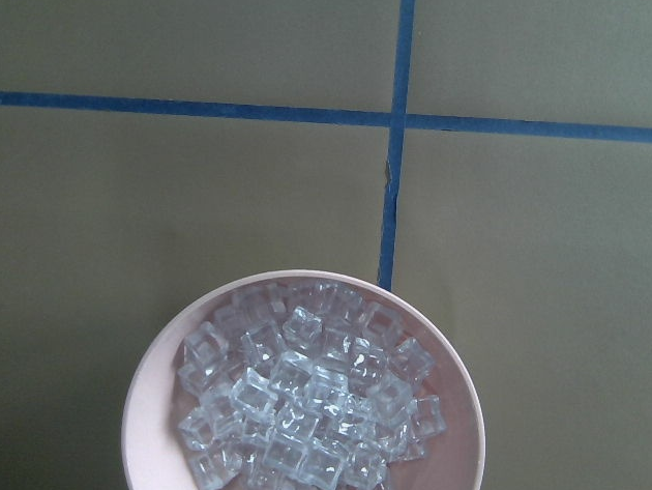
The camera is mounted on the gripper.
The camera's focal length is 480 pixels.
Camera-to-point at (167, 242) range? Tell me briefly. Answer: Estimated at 35.6 centimetres.
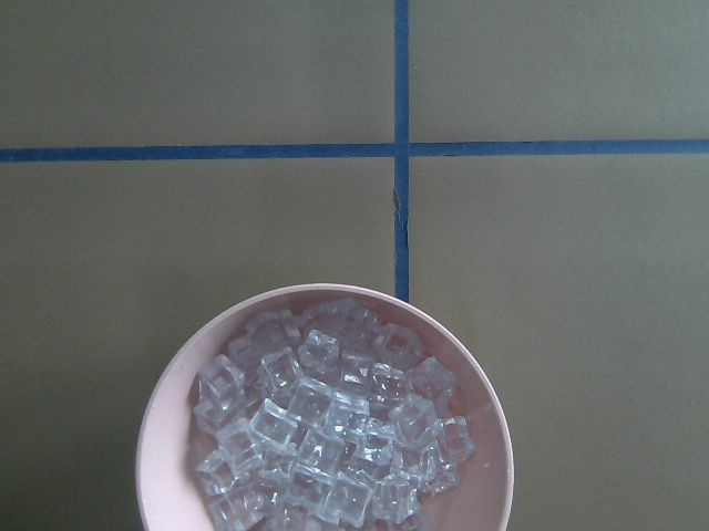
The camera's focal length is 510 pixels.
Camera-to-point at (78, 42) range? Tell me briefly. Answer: Estimated at 38.3 centimetres.
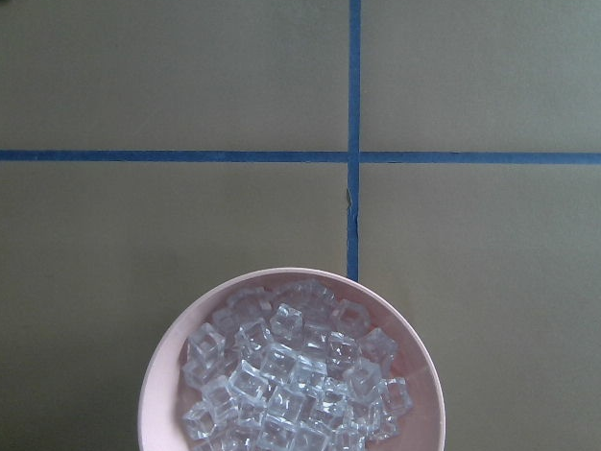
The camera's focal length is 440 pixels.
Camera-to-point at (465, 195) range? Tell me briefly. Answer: Estimated at 39.5 centimetres.
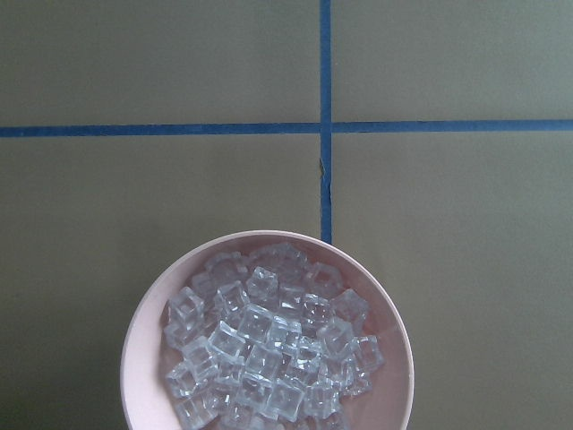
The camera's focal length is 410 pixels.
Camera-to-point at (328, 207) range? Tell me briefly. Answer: Estimated at 38.6 centimetres.
